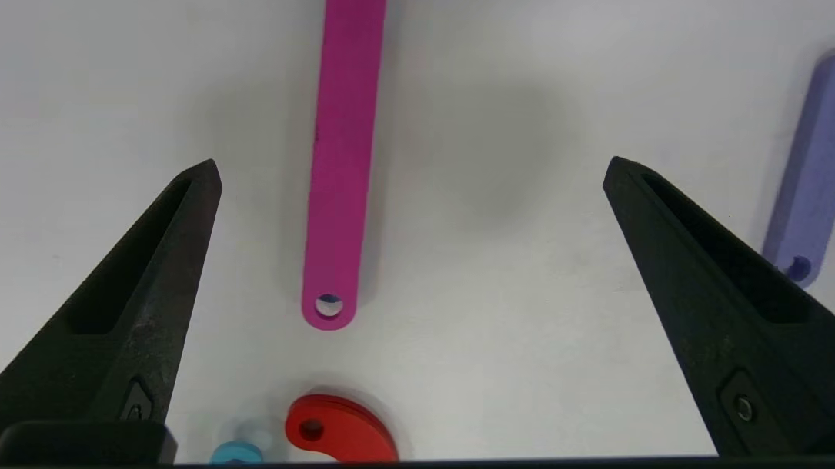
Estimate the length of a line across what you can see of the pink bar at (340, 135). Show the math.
Physical size ≈ 1.9 cm
Edge pixels: (314, 133), (372, 138)
Apparent size = √((372 − 314)² + (138 − 133)²) = 58 px
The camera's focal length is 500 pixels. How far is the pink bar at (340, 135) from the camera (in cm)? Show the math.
Distance from the camera = focal length × physical size / apparent size = 500 × 1.9 / 58 = 16.4 cm
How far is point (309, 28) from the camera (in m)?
0.174
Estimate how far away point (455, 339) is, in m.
0.190
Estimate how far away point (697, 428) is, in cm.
19.9
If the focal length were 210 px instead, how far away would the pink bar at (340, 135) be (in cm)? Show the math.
Distance from the camera = focal length × physical size / apparent size = 210 × 1.9 / 58 = 6.9 cm
